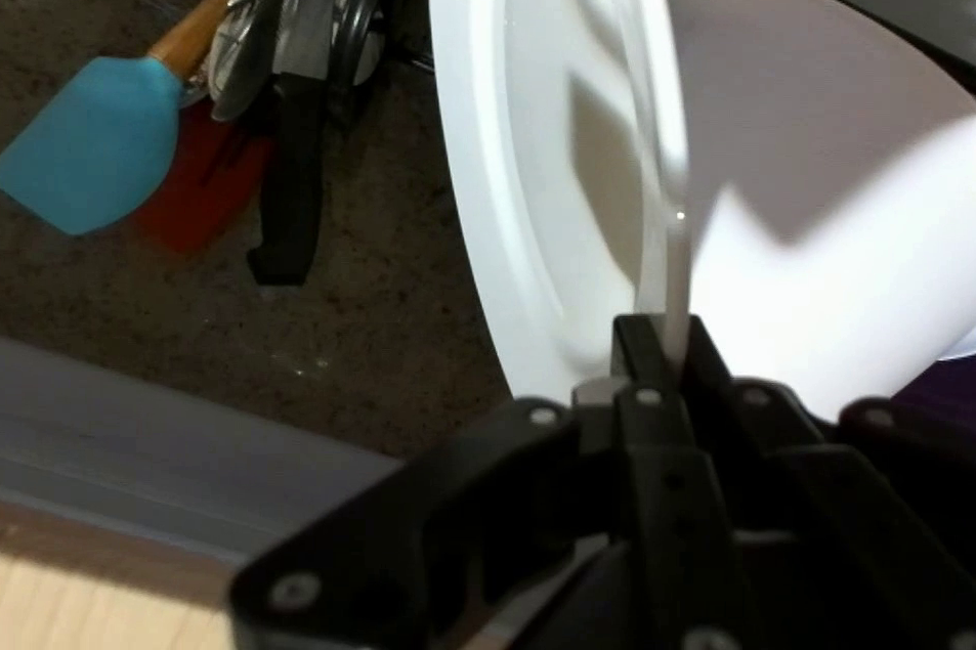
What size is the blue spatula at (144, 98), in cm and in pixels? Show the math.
Actual span ≈ 14.5 cm
Opposite edges: (37, 215), (225, 11)
Span in the image = sqrt((225 - 37)^2 + (215 - 11)^2) = 277 px
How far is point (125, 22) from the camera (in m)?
0.47
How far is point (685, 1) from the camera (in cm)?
27.8
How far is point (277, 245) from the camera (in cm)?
35.4
